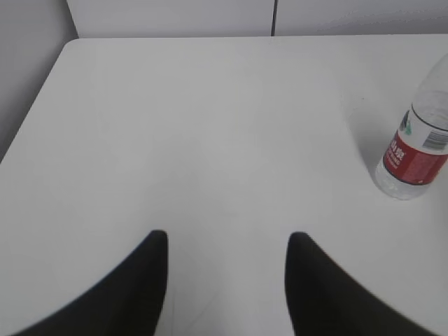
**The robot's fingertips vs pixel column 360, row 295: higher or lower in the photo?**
Higher.

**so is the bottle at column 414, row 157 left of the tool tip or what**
No.

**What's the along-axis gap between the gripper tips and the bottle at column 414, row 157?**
~24.7 centimeters.

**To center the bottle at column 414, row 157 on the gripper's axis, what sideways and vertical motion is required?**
20.0 centimeters right and 6.2 centimeters down.

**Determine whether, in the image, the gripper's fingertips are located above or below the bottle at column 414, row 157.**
Below.

